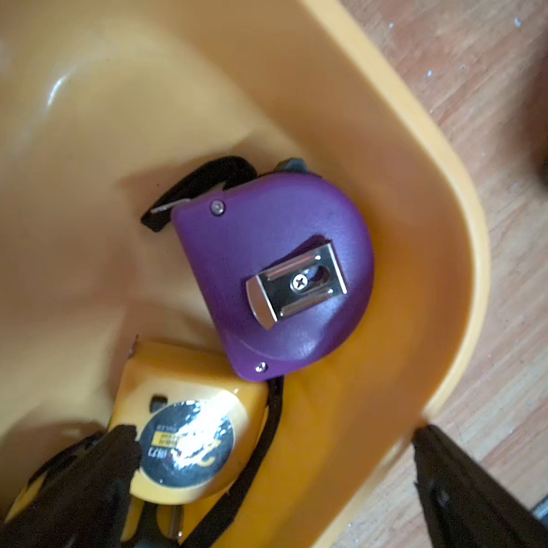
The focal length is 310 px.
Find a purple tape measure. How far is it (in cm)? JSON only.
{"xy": [276, 244], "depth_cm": 10.2}
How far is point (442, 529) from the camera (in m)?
0.08
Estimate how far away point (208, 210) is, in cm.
9.9
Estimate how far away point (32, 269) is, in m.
0.12
